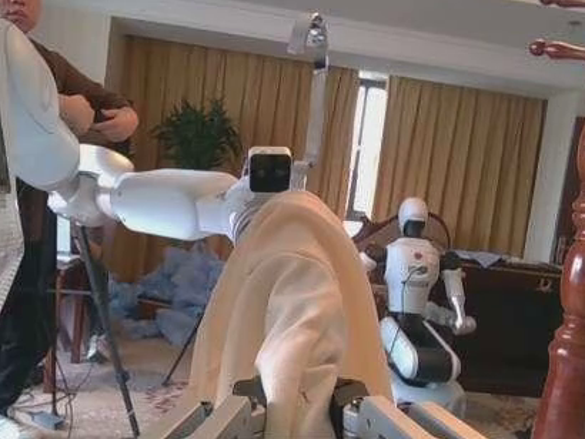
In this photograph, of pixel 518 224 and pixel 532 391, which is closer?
pixel 532 391

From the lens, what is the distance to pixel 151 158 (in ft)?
16.17

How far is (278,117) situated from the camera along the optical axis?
204.76 inches

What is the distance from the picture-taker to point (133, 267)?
4.89 meters

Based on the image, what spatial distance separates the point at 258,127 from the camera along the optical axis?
16.923ft

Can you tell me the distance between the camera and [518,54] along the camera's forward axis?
4.86 m

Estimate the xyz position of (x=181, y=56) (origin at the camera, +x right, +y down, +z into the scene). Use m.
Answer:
(-0.969, -1.422, 4.952)

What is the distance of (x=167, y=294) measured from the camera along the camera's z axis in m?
3.88

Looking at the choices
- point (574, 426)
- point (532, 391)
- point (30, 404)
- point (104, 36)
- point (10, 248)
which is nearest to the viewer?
point (10, 248)

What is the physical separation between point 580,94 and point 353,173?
2058 mm

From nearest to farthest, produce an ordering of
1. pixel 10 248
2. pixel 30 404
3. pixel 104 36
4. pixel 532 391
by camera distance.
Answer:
pixel 10 248 → pixel 30 404 → pixel 532 391 → pixel 104 36

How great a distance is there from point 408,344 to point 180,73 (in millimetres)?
3349

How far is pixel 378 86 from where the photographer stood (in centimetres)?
542.6

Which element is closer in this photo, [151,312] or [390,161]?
[151,312]

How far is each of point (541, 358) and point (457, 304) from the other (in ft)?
3.16

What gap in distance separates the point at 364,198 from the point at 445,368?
300.1 cm

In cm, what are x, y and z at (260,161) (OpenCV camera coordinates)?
(-3.2, -5.6, 55.0)

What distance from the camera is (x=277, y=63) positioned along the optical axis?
515.7cm

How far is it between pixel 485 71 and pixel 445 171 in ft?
3.38

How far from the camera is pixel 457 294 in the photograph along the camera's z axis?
2983mm

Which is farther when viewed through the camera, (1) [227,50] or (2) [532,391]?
(1) [227,50]

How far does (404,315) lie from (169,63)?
10.513ft

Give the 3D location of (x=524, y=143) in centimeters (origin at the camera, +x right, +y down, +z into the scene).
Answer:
(223.3, -72.9, 554.6)
